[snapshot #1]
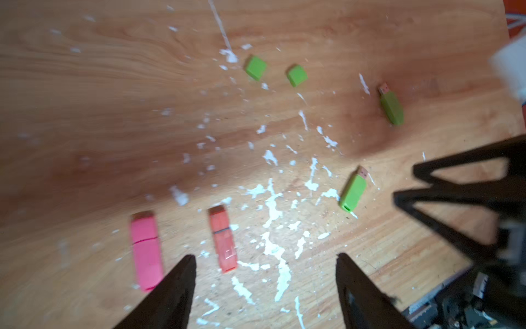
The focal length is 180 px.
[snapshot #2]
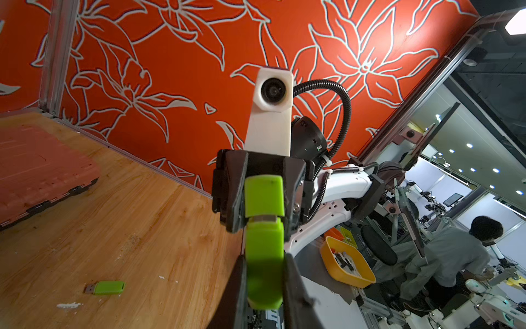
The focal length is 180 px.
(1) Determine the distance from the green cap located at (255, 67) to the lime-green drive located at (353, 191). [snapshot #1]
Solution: 17.7 cm
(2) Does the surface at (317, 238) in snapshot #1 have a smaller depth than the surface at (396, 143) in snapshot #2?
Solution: Yes
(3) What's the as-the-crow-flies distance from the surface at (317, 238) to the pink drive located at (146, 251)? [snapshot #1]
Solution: 17.4 cm
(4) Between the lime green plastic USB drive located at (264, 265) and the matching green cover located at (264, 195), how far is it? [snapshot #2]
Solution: 3.0 cm
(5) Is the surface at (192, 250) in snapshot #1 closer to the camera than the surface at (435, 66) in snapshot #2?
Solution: Yes
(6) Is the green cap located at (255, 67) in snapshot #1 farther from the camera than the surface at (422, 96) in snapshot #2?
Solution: No
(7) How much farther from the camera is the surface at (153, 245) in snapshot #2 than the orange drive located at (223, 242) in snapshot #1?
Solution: 27.0 cm
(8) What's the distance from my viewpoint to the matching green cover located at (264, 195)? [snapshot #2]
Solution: 9.2 cm
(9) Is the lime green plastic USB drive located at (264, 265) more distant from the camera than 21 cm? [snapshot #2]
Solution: No
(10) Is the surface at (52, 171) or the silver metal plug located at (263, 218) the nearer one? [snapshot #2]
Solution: The silver metal plug located at (263, 218)
